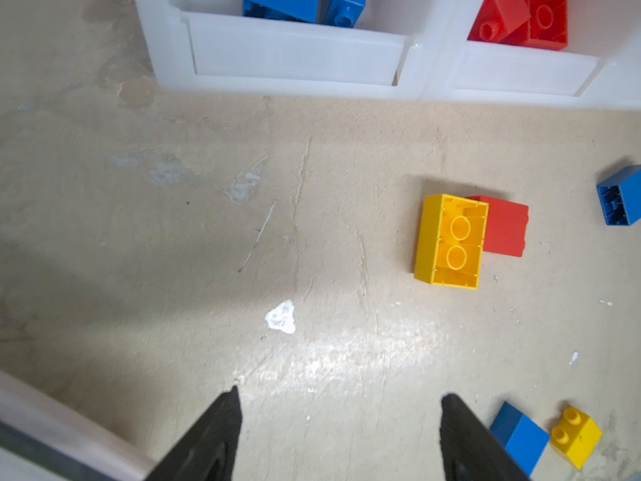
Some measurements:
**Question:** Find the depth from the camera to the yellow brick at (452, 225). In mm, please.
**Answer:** 183 millimetres.

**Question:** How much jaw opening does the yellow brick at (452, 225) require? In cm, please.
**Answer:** 3.7 centimetres.

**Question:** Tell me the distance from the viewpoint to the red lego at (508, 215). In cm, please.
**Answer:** 20.1 centimetres.

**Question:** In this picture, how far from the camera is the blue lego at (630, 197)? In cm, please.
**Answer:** 23.3 centimetres.

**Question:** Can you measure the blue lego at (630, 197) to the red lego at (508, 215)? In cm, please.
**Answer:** 11.3 centimetres.

